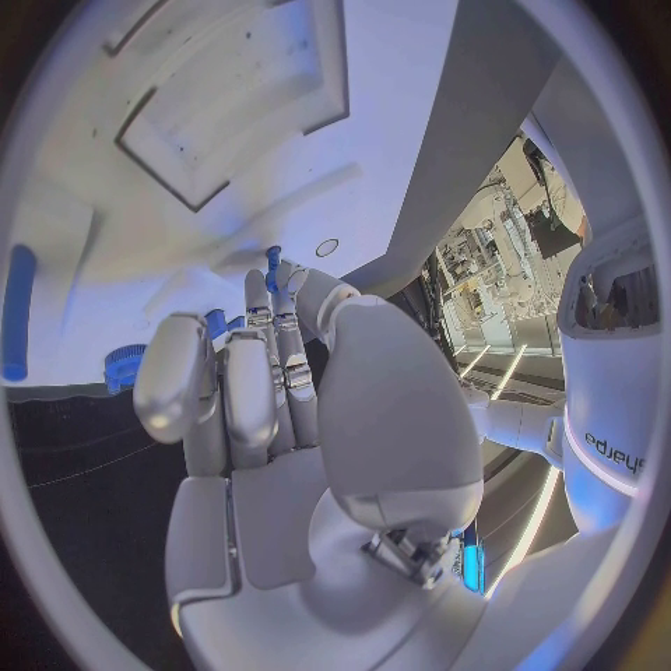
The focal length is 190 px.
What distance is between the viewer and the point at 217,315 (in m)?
0.155

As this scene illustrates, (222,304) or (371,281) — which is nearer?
(222,304)

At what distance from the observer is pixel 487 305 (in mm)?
2997

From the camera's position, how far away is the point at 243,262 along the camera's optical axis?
12.7cm

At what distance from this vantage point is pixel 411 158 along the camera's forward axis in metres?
0.108

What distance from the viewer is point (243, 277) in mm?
143

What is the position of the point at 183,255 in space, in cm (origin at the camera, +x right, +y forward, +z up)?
(-8.7, 9.0, 3.9)

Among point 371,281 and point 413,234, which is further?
point 371,281

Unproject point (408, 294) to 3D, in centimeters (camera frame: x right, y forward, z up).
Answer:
(30.6, 68.4, 12.7)

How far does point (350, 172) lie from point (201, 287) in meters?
0.124

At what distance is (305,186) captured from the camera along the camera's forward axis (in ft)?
0.313

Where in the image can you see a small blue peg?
(273, 266)

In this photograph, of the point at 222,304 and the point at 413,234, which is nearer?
the point at 222,304

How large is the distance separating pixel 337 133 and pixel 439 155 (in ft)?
0.338

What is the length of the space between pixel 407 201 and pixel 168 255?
0.200m

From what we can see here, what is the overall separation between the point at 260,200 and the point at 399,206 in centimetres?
13.6

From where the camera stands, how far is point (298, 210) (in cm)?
11.0

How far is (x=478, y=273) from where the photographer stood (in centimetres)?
269.0
